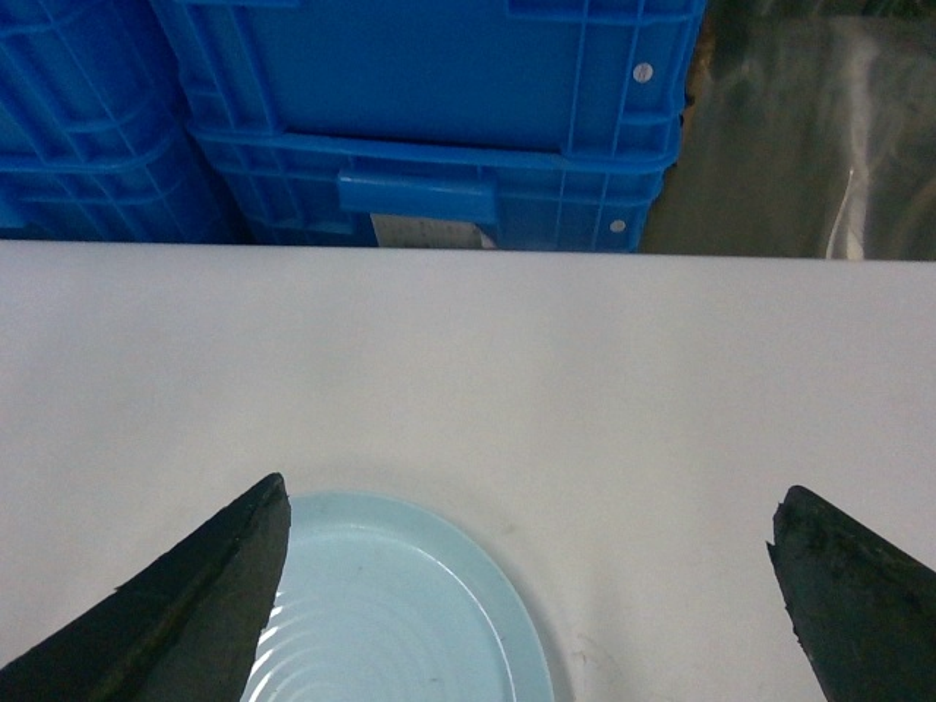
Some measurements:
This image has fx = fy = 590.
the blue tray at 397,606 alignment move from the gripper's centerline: 0.04 m left / 0.15 m down.
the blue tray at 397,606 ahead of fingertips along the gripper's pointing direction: 0.09 m.
